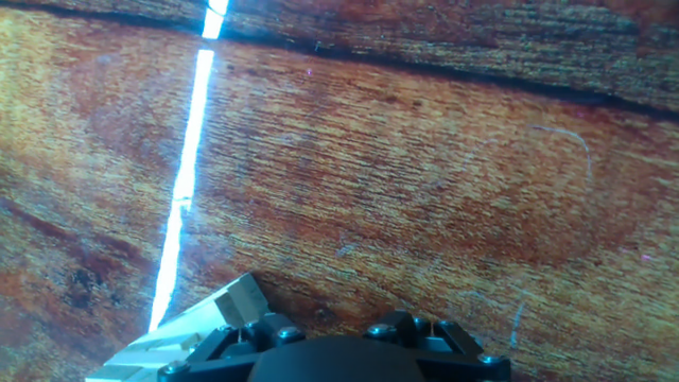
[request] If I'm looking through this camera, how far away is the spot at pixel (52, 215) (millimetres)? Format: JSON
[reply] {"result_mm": 363}
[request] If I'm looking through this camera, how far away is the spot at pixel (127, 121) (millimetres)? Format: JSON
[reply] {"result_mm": 329}
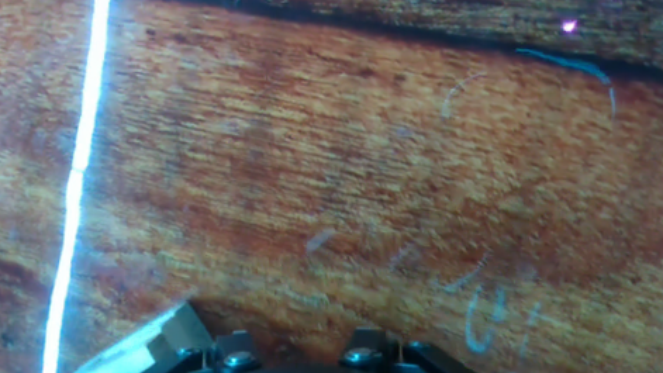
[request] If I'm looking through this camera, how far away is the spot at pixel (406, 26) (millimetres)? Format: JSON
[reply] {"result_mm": 265}
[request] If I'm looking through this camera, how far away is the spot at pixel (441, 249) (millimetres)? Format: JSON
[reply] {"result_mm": 282}
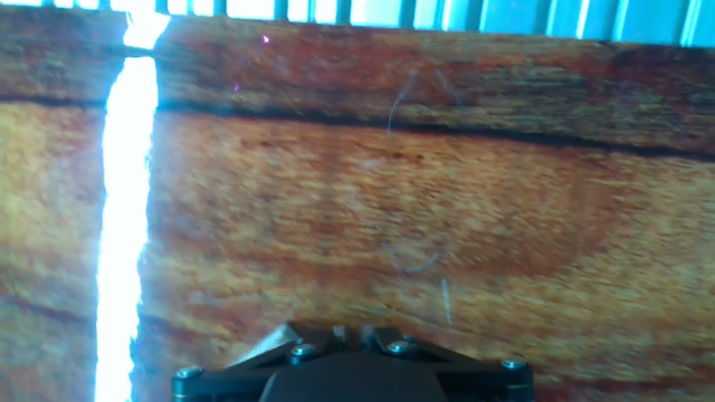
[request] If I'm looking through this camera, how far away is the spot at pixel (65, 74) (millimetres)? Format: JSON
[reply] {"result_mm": 347}
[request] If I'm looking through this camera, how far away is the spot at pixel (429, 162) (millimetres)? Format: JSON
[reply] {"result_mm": 328}
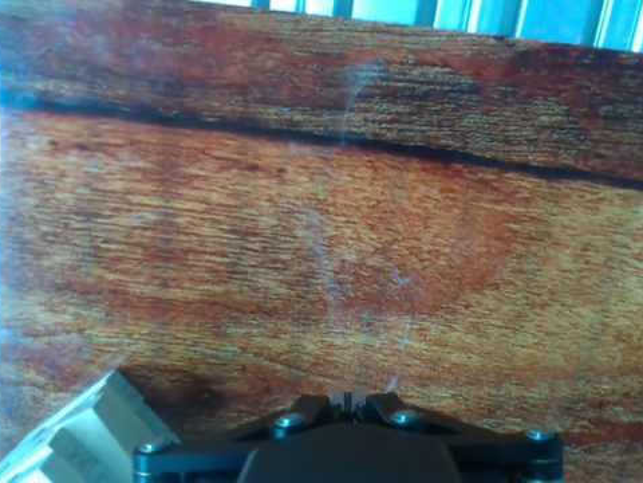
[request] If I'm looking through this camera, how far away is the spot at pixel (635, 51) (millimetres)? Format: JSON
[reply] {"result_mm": 283}
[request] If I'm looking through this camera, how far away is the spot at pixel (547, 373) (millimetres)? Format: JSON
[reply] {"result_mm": 334}
